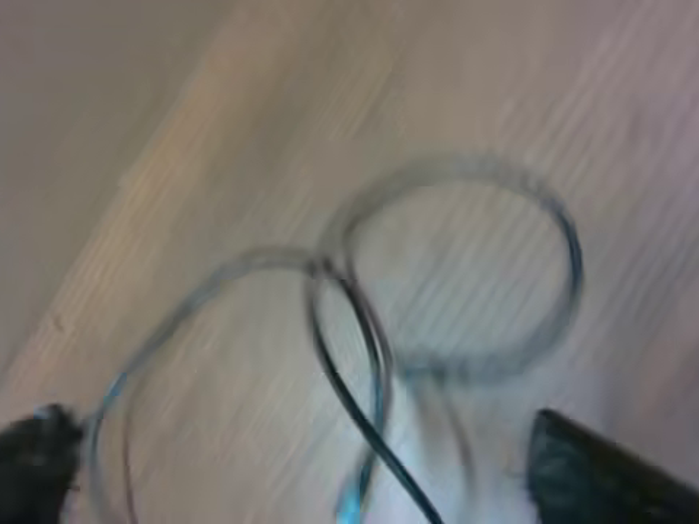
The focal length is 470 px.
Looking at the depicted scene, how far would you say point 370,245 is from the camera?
28.0 centimetres

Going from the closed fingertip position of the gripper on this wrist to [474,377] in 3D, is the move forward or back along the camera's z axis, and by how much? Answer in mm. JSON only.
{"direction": "forward", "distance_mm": 151}

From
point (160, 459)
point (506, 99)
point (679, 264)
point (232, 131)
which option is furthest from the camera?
point (232, 131)

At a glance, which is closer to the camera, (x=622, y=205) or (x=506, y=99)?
(x=622, y=205)

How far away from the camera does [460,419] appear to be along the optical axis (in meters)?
0.244

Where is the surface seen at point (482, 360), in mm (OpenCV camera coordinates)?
(67, 50, 246)

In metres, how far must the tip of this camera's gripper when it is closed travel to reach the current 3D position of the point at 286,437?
0.195

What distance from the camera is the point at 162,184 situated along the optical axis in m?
0.349

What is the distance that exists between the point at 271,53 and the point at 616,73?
0.712ft

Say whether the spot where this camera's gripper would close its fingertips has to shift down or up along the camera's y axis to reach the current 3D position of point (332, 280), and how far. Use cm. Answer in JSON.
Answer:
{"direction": "up", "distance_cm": 2.4}

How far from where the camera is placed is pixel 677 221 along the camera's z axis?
0.749 ft

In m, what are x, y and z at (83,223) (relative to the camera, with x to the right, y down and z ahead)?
(-0.220, -0.032, 0.373)

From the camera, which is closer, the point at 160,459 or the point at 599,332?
the point at 599,332

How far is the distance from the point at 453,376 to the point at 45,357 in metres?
0.318

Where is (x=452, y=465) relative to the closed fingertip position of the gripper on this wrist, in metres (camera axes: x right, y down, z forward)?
(0.059, 0.067, 0.146)

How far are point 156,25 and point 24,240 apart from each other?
19.5cm

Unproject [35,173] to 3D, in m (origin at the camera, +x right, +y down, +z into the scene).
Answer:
(-0.230, -0.065, 0.326)

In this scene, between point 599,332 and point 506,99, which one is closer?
point 599,332

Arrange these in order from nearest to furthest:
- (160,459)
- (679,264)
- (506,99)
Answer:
(679,264)
(506,99)
(160,459)

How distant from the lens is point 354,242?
0.930 feet

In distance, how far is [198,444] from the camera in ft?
0.966

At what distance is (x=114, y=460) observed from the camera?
31.6cm

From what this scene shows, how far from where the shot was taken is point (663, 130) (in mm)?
238

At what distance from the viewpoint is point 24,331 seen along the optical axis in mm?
372

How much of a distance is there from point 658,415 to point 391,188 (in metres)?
0.169

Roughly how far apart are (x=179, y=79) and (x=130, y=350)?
21.4 cm

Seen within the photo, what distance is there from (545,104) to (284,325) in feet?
0.630
